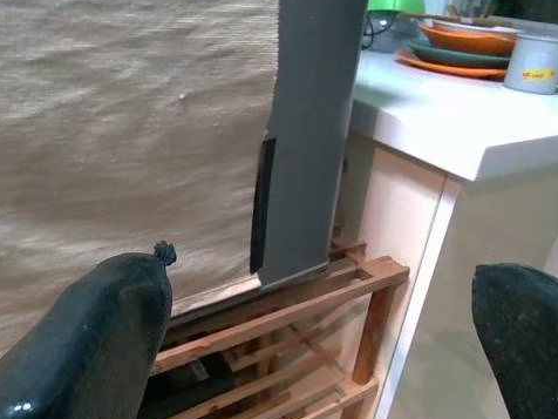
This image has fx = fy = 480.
Input: Of the two, the point at x=181, y=139 and the point at x=41, y=62, which is closest to the camera?
a) the point at x=41, y=62
b) the point at x=181, y=139
Output: a
Input: Of the point at x=38, y=335 and the point at x=27, y=144, which has the smaller depth?
a) the point at x=38, y=335
b) the point at x=27, y=144
Output: a
Input: Where along the depth axis is the point at x=26, y=350, counting from the camera?
a) 6.3cm
b) 1.3cm
c) 2.9cm
Output: a
Input: Checking: how far is the point at x=38, y=335 from the point at x=27, y=144?
a) 10.9cm
b) 47.0cm
c) 22.6cm
d) 97.7cm
Output: c
Input: Tell me how far it is between the point at x=41, y=62 and the point at x=477, y=225.
a) 44.2cm
b) 4.7cm
c) 20.9cm
d) 9.9cm
Output: a
Input: I'm trying to figure out if the point at x=167, y=317 or the point at x=477, y=225 is closer to the camera. Which?
a) the point at x=477, y=225
b) the point at x=167, y=317
Output: b
Input: Not the pixel distance, the real one: how far is the point at x=181, y=139 from the point at x=26, y=350?
a) 25.8cm
b) 12.9cm
Output: a
